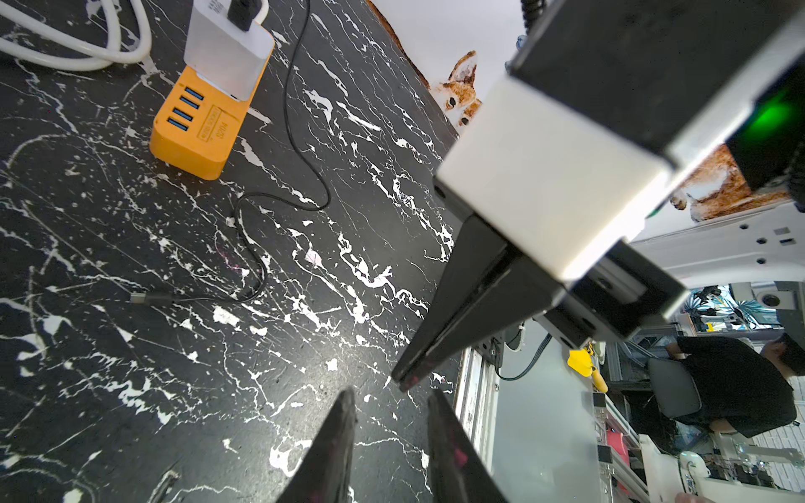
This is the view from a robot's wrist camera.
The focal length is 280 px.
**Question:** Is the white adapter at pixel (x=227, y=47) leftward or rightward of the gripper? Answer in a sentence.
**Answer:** To center on the white adapter at pixel (x=227, y=47), the arm must translate left.

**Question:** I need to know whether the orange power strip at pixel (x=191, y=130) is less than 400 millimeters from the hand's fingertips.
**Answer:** yes

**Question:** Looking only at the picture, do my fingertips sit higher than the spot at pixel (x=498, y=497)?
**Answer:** Yes.

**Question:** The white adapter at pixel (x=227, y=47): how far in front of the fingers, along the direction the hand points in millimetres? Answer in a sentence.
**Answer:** Moving straight along its axis, the tool tip reaches the level of the white adapter at pixel (x=227, y=47) after 185 millimeters.

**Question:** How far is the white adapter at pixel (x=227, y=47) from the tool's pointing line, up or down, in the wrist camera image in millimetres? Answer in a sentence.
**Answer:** To bring the jaws onto the white adapter at pixel (x=227, y=47) vertically in the wrist view, the gripper should travel 117 millimeters up.

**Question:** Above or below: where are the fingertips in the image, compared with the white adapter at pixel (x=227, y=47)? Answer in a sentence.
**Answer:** In the image, the fingertips are below the white adapter at pixel (x=227, y=47).

